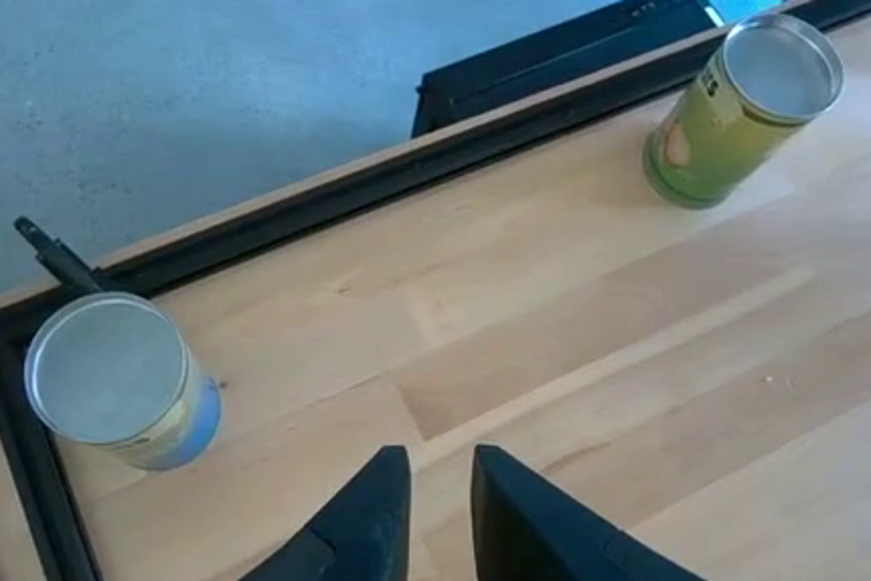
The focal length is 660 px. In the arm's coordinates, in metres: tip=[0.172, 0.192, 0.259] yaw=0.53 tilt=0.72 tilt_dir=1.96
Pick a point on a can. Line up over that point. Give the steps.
Can: at (766, 86)
Where the gripper would land: (337, 566)
Offset right in the image ≈ 0.222 m
Offset up in the image ≈ 0.242 m
Image right, in the arm's axes = (cos(yaw), sin(yaw)) = (cos(0.53), sin(0.53)) = (0.863, 0.506)
Image up, in the arm's axes = (-sin(yaw), cos(yaw)) = (-0.506, 0.863)
Move = offset right · image right + offset up · image up = 0.222 · (0.863, 0.506) + 0.242 · (-0.506, 0.863) = (0.069, 0.321) m
New position = tip + move = (0.172, 0.192) + (0.069, 0.321) = (0.241, 0.513) m
Distance to move = √(0.069² + 0.321²) = 0.328 m
Lined up to begin with (within 0.02 m)? 0.328 ≥ 0.02, so no
